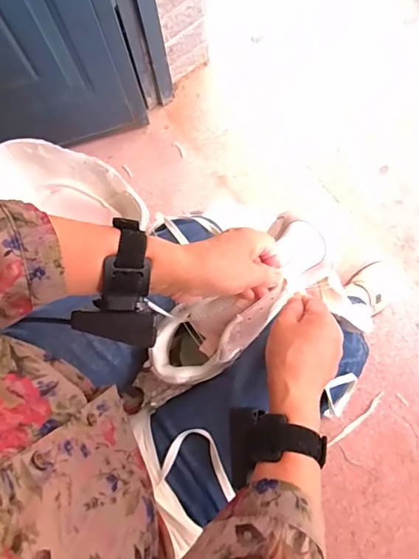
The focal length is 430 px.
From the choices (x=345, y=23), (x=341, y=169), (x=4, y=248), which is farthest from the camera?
(x=345, y=23)

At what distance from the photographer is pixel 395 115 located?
1.114 meters

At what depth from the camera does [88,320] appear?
0.355 meters

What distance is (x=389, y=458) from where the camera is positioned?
854mm

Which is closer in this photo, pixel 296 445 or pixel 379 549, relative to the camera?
pixel 296 445

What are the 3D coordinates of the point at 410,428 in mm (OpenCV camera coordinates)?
(401, 297, 866)

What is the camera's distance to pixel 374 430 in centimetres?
86.6

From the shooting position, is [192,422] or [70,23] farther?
[70,23]

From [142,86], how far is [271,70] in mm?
377

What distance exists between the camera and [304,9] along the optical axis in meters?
1.245

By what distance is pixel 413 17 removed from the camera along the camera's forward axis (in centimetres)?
120.0

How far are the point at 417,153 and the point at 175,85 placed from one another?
62.5cm

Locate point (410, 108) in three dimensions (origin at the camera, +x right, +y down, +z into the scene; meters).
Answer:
(0.518, -0.440, 1.117)

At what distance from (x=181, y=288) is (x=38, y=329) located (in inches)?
8.15

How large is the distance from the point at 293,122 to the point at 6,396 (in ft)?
3.234

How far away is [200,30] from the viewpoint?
101.0 cm

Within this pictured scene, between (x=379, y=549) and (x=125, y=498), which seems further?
(x=379, y=549)

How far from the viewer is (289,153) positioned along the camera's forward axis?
1.052m

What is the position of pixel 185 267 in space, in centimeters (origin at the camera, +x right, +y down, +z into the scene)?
(-1.9, -1.0, 34.1)

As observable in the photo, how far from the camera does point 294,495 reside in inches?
11.93

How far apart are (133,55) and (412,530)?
3.580 ft

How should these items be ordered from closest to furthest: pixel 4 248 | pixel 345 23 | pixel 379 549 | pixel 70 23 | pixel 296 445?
pixel 4 248 < pixel 296 445 < pixel 70 23 < pixel 379 549 < pixel 345 23

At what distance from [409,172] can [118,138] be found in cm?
70.9
